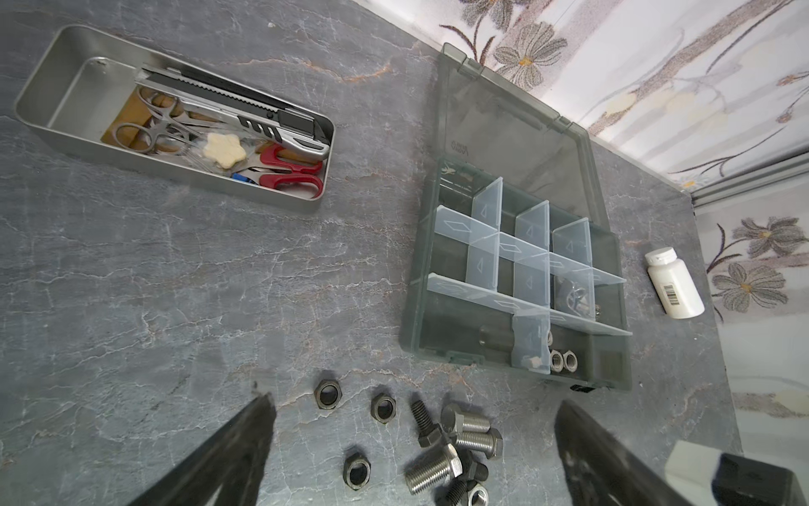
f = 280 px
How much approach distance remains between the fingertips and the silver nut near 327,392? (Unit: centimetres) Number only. 10.4
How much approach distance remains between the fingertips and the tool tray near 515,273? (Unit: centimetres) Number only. 24.8
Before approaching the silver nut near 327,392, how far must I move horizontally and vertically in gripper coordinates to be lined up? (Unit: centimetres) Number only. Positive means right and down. [-7.3, +12.5]
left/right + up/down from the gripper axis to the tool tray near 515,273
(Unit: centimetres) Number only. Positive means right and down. [+13.3, +10.0]
